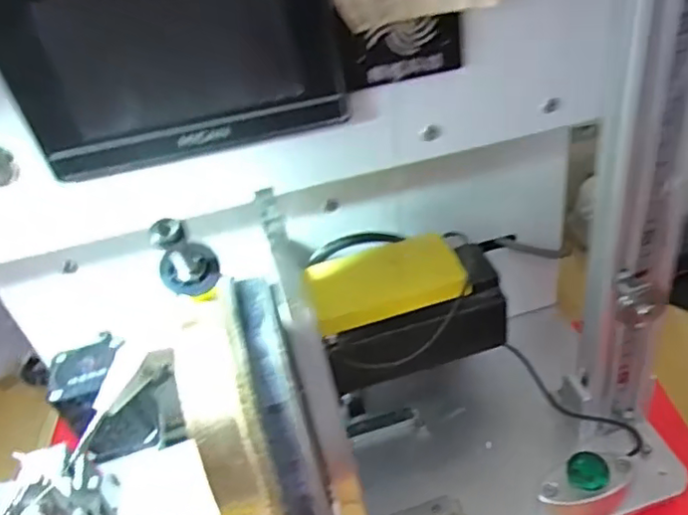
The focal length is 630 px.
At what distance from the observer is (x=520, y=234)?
43.4 cm

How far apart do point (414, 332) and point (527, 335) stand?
0.146m

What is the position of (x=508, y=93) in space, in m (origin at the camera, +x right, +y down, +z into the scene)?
(0.091, -0.090, 0.343)

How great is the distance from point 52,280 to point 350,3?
0.252m

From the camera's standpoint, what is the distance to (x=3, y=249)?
1.201 ft

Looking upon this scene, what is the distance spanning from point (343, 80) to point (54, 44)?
0.386 ft

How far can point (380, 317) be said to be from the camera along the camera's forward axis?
13.89 inches

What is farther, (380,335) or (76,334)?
(76,334)

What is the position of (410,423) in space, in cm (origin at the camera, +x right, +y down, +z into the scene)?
(4.4, 10.9, 40.6)

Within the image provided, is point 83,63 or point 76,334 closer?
point 83,63

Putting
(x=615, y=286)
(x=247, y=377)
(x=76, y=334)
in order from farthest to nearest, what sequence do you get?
(x=76, y=334) → (x=615, y=286) → (x=247, y=377)

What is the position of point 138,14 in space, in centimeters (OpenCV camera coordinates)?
(-8.0, -9.6, 26.5)

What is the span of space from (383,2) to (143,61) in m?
0.106

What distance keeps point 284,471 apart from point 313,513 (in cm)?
2.5

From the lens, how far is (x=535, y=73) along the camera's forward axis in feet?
1.090

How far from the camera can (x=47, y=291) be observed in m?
0.399

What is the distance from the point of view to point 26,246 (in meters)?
0.384

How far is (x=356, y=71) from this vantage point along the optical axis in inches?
11.88

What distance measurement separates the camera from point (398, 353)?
0.358m

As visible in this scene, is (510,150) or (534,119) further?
(510,150)

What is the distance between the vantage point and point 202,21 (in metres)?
0.275

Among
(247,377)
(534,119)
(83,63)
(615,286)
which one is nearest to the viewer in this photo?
(247,377)

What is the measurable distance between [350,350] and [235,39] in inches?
6.60
